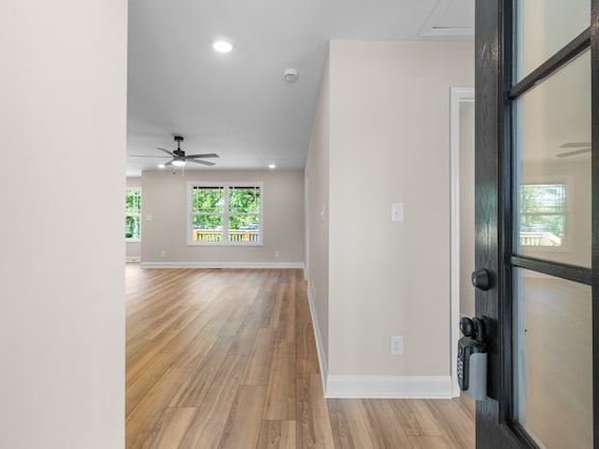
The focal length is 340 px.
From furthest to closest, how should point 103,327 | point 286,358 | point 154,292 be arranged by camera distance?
1. point 154,292
2. point 286,358
3. point 103,327

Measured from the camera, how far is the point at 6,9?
0.80m

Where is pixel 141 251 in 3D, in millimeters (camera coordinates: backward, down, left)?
(-8521, 700, 4052)

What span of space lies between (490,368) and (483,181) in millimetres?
386

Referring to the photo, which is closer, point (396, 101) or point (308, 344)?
point (396, 101)

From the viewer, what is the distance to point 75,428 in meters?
1.09

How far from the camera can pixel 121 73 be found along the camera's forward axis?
1.37 meters

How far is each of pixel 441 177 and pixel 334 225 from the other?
786 mm

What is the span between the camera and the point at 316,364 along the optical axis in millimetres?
2693

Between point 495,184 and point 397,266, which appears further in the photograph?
point 397,266

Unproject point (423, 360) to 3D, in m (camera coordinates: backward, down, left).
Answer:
(-2.26, 0.90, -0.82)

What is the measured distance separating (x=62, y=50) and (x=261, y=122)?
3.35 meters

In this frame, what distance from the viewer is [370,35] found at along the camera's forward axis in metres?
2.21

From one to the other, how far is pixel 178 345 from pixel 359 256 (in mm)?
1941

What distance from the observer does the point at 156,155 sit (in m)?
6.33

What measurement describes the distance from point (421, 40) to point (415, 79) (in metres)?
0.26

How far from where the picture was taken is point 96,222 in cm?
121

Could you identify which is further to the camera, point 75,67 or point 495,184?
point 75,67

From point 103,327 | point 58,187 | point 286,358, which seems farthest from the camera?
point 286,358

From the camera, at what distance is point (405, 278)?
226cm

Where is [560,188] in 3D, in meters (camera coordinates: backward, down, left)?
(-0.54, -0.06, -0.41)

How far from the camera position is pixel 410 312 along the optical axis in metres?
2.26

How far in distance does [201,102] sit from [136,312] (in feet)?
8.93
